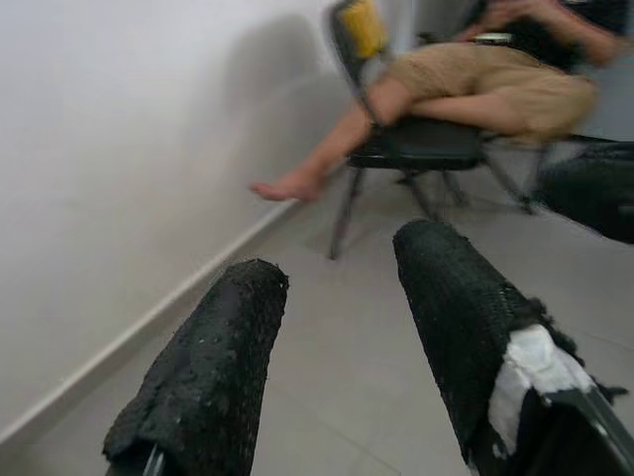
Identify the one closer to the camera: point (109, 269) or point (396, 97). Point (109, 269)
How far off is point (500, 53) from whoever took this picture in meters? ~1.165 metres
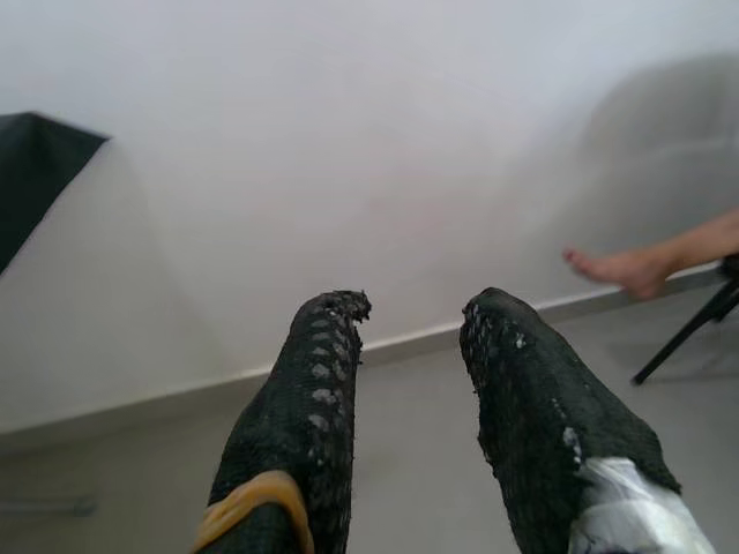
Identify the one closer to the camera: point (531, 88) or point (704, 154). Point (531, 88)
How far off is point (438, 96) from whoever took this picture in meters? ~0.807 metres
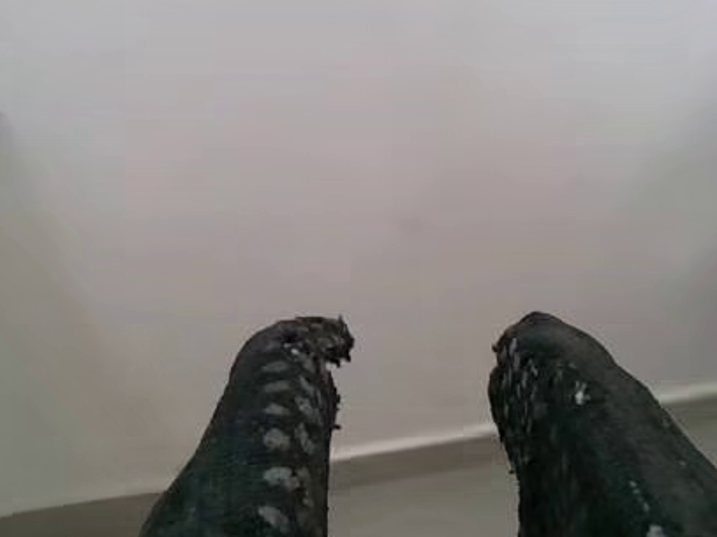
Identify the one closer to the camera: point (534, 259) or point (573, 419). Point (573, 419)
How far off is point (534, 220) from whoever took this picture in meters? ~0.822 metres
